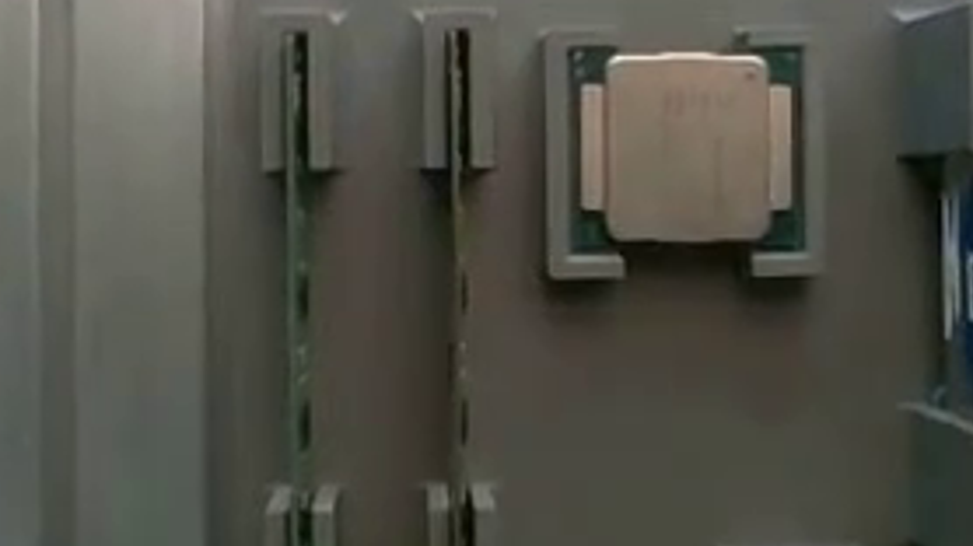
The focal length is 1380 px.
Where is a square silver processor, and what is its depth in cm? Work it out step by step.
Pixel: (684, 127)
Endpoints: (677, 54), (677, 243)
Size in the image = 243 - 54 = 189 px
Actual size ≈ 4.3 cm
Depth = focal length · actual size / size in the image = 1380 · 4.3 / 189 = 31.4 cm
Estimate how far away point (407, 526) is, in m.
0.325
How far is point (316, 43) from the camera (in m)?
0.307
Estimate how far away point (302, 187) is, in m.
0.312
